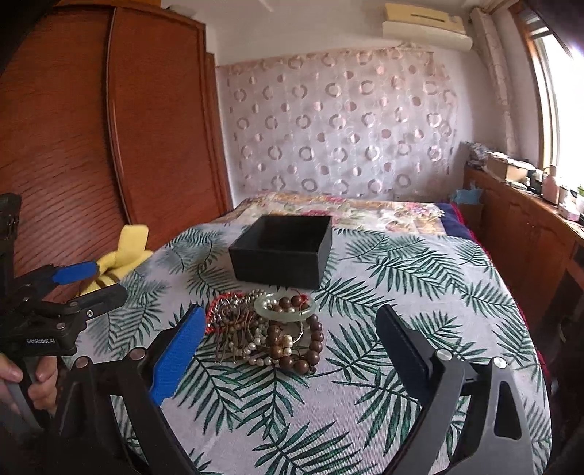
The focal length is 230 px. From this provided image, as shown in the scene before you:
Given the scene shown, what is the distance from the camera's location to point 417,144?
165.8cm

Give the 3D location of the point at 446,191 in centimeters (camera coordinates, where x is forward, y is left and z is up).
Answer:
(174.6, -149.6, 53.3)

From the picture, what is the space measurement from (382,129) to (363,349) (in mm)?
2057

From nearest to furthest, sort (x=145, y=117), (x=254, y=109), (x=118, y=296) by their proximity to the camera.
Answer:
(x=118, y=296)
(x=145, y=117)
(x=254, y=109)

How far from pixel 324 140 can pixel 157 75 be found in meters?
1.567

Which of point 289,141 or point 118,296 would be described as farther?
point 289,141

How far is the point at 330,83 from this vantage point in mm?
1644

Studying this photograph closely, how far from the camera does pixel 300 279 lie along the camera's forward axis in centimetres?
29.3

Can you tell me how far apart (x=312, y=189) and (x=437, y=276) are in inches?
79.67

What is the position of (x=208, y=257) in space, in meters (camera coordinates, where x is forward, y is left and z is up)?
(0.406, 0.155, -0.020)

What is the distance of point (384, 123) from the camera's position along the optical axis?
5.543ft

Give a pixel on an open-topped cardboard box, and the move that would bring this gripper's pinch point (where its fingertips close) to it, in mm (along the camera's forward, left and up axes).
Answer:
(283,252), offset (150, 11, 29)

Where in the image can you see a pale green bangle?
[285, 307]

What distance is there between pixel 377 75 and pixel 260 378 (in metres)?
2.245

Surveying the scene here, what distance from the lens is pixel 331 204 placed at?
4.650 ft

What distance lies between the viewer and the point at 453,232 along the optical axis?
0.940m

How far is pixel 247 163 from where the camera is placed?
2.263 metres

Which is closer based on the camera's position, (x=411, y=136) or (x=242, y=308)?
(x=242, y=308)

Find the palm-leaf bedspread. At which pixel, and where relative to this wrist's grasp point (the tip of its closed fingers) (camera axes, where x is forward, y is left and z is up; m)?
(420, 285), offset (0.143, -0.178, -0.017)

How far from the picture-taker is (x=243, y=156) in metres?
2.235

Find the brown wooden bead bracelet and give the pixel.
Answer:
(310,347)
